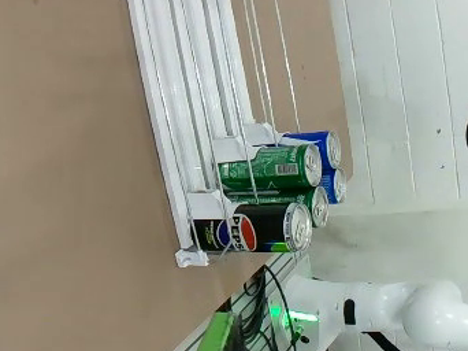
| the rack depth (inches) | 22.9 |
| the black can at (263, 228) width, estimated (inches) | 2.0 |
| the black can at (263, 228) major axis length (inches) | 5.4 |
